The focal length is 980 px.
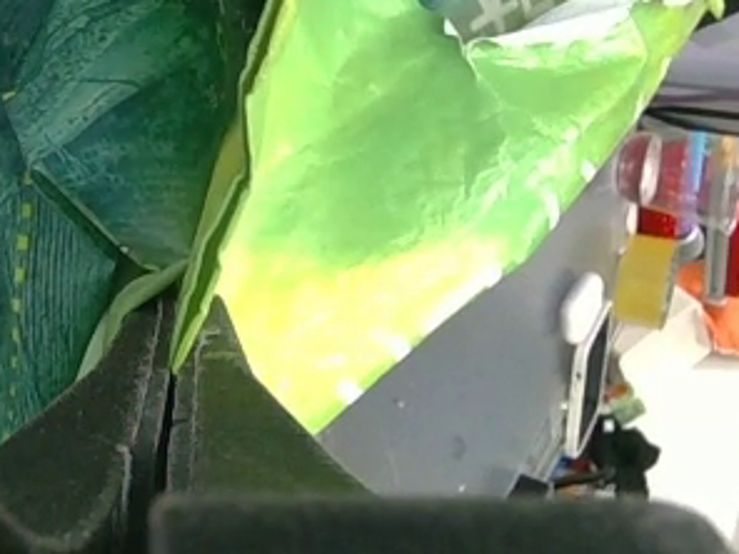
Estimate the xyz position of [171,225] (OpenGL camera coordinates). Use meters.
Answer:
(-0.028, 0.007, -0.135)

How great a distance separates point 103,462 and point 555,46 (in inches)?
5.75

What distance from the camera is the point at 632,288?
1018mm

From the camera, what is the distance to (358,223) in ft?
0.565

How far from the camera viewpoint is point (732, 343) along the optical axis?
3071 mm

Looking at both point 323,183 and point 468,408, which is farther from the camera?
point 468,408

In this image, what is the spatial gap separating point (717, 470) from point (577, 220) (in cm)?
210.2

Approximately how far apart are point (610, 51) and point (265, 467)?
0.147 m

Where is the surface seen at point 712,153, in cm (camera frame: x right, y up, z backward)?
(37.6, 14.0, -113.9)

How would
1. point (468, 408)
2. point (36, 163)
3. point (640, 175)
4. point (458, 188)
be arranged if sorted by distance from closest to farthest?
point (36, 163)
point (458, 188)
point (468, 408)
point (640, 175)

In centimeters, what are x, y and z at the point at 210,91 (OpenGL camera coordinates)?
(-2.3, 2.7, -13.9)

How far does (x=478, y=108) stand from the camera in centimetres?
19.0

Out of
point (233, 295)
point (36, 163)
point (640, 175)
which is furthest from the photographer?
point (640, 175)

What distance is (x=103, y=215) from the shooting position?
5.15 inches

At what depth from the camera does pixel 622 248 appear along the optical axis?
1.006 metres

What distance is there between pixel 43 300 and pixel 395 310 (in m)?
0.063

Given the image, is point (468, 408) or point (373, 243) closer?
point (373, 243)

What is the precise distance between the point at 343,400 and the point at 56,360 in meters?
0.051

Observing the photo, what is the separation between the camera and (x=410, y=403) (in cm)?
61.5

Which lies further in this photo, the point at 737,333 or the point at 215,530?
the point at 737,333

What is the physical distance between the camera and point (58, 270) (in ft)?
0.428

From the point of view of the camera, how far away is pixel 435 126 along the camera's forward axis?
0.607 feet

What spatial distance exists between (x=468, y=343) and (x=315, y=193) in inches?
20.40
